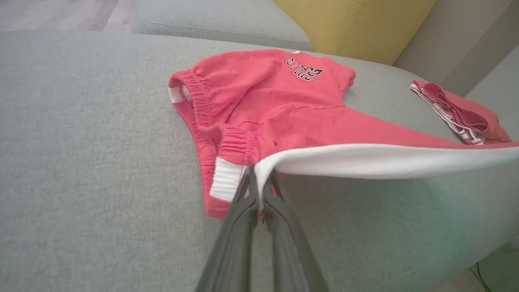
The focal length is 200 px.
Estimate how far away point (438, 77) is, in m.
0.64
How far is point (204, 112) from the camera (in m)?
0.20
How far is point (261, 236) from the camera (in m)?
0.16
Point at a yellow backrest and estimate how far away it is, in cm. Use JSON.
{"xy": [363, 29], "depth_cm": 60.0}
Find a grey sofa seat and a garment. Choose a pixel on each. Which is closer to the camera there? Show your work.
Grey sofa seat: at (247, 21), depth ≈ 58.7 cm
Garment: at (256, 98), depth ≈ 24.6 cm
Comparison: 24.6 < 58.7
Closer to the camera: garment
